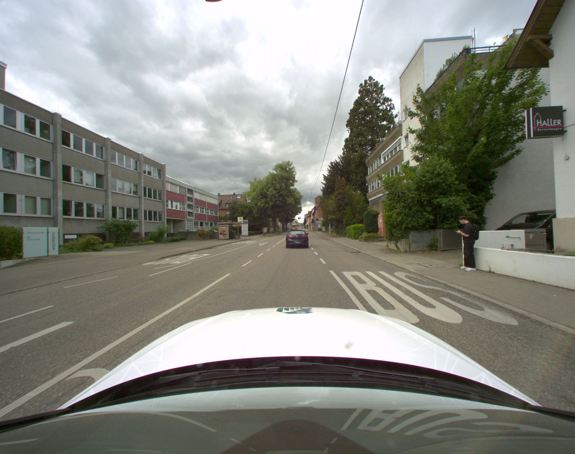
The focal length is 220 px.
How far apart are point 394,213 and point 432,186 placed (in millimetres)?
2247

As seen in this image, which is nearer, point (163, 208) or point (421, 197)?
point (421, 197)

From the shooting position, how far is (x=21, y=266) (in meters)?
10.7

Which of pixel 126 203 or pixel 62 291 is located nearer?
pixel 62 291

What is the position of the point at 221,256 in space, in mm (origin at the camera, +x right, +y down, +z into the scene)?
(-4236, 1841, 13089)

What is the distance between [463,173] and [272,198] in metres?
37.5

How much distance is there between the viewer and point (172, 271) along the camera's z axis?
27.8ft

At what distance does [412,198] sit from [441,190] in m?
1.39

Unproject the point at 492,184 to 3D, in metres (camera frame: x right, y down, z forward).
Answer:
(12.61, -2.52, 13.50)

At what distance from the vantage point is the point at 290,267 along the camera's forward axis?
8099 millimetres

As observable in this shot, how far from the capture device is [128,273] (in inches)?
342

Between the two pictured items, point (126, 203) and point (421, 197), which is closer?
point (421, 197)

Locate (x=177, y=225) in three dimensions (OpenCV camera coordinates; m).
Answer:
(-22.30, -0.10, 42.12)

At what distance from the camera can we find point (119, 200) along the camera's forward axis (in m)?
25.7

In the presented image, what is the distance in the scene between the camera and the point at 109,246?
2087cm

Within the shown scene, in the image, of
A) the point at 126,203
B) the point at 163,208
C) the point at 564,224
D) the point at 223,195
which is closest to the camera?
the point at 564,224

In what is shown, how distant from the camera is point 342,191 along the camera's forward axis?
91.5ft

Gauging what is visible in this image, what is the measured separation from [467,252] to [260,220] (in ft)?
168

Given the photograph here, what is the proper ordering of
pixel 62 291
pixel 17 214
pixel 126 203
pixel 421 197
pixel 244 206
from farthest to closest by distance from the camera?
1. pixel 244 206
2. pixel 126 203
3. pixel 17 214
4. pixel 421 197
5. pixel 62 291

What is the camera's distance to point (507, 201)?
13.4 meters

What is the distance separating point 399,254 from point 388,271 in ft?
14.1

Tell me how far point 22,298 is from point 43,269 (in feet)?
16.8

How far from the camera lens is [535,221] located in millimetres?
10293
